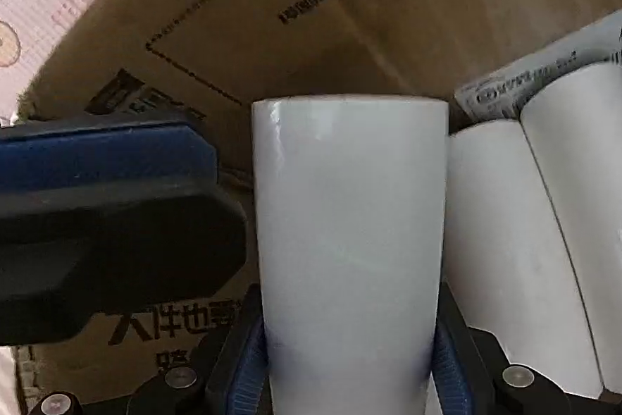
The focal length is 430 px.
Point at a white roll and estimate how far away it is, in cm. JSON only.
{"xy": [349, 268], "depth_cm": 8.4}
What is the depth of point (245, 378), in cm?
8.1
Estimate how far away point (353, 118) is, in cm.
8.1
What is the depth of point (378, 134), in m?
0.082
